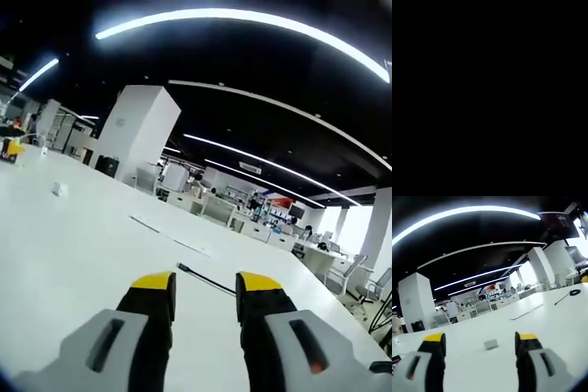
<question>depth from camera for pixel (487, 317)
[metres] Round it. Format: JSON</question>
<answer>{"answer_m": 0.8}</answer>
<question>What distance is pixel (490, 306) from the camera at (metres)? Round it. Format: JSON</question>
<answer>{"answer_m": 2.4}</answer>
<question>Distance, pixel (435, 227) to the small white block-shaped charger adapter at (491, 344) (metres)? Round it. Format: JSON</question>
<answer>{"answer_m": 2.4}</answer>
